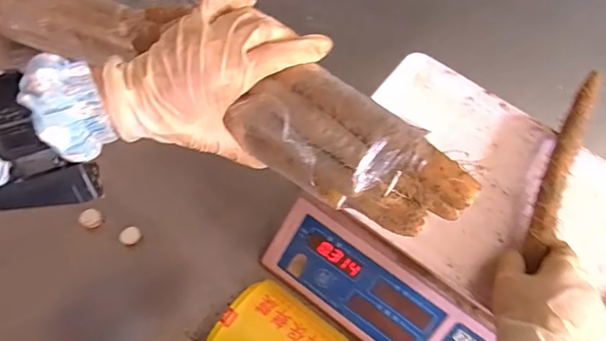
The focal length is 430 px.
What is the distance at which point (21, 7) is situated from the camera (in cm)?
62.1

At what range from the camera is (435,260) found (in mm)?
415

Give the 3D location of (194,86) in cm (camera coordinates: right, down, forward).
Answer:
(-7.7, -6.0, 31.2)

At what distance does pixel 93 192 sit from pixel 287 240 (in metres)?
0.218

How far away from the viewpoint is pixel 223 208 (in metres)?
0.548

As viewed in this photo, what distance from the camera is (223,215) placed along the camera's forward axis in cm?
54.7

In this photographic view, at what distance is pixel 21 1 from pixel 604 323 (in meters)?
0.775

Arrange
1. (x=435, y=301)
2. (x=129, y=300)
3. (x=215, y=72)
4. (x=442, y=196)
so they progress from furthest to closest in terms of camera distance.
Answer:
(x=129, y=300)
(x=435, y=301)
(x=215, y=72)
(x=442, y=196)

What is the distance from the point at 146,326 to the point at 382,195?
1.123 feet

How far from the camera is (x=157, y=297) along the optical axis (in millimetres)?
516

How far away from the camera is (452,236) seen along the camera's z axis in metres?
0.430

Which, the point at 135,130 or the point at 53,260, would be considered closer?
the point at 135,130

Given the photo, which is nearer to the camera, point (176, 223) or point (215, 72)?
point (215, 72)

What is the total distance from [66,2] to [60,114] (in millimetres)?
414

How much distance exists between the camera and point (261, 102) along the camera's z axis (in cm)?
32.8

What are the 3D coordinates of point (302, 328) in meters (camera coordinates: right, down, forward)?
(0.000, 0.150, 0.409)

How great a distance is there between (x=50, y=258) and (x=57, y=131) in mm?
288

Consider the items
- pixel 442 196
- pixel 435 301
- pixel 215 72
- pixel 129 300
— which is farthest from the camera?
pixel 129 300

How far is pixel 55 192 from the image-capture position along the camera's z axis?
33.2 centimetres

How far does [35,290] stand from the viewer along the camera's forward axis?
0.508m

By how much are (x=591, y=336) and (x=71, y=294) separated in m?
0.525

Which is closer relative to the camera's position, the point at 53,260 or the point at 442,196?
the point at 442,196

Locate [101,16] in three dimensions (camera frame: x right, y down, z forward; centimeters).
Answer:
(-28.0, -21.4, 61.7)
